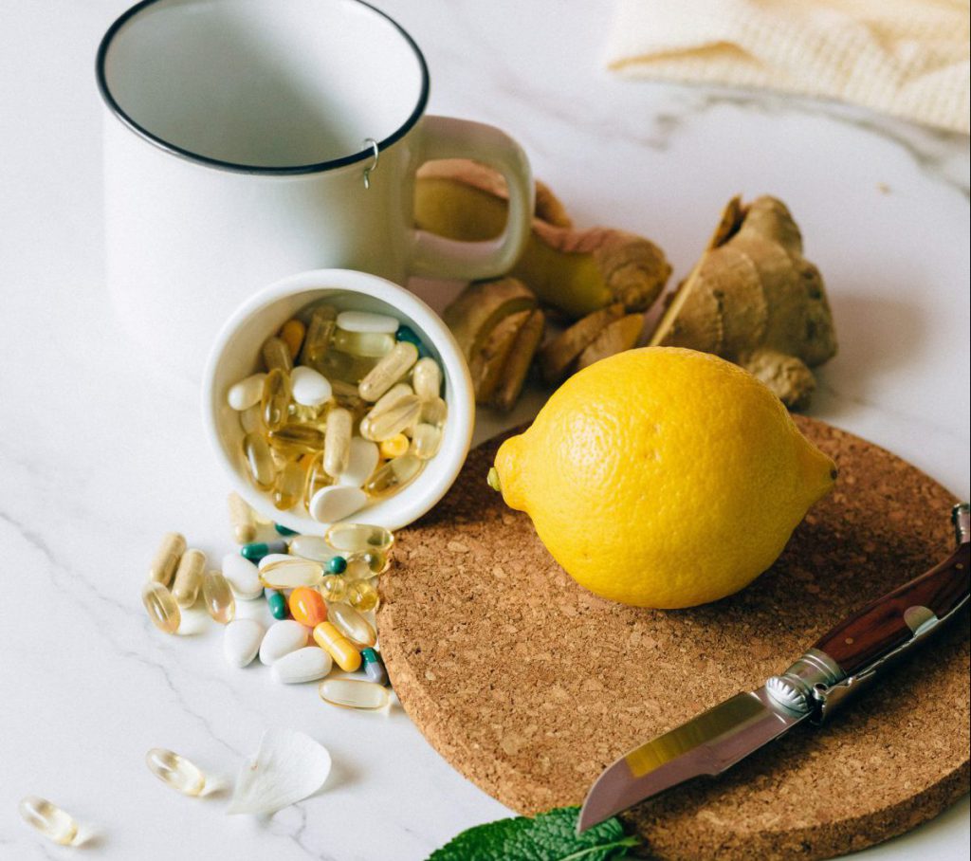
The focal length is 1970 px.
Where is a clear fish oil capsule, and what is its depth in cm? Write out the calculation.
Position in the image: (354, 694)
Endpoints: (318, 688), (390, 699)
Size in the image = √((390 − 318)² + (699 − 688)²) = 73 px
True size ≈ 2.0 cm
Distance from the camera = focal length × true size / size in the image = 1970 × 2.0 / 73 = 54.0 cm
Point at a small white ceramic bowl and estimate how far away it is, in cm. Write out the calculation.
Position in the image: (344, 296)
Endpoints: (219, 331), (468, 449)
Size in the image = √((468 − 219)² + (449 − 331)²) = 276 px
True size ≈ 7.9 cm
Distance from the camera = focal length × true size / size in the image = 1970 × 7.9 / 276 = 56.4 cm
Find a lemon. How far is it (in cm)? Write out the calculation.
Position in the image: (662, 478)
Endpoints: (490, 475), (832, 481)
Size in the image = √((832 − 490)² + (481 − 475)²) = 342 px
True size ≈ 9.2 cm
Distance from the camera = focal length × true size / size in the image = 1970 × 9.2 / 342 = 53.0 cm
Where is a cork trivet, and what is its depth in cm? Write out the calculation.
Position in the image: (659, 669)
Endpoints: (382, 641), (970, 694)
Size in the image = √((970 − 382)² + (694 − 641)²) = 590 px
True size ≈ 16.4 cm
Distance from the camera = focal length × true size / size in the image = 1970 × 16.4 / 590 = 54.8 cm
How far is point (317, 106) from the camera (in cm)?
62.5
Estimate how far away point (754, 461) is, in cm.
52.5
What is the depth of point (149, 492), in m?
0.584
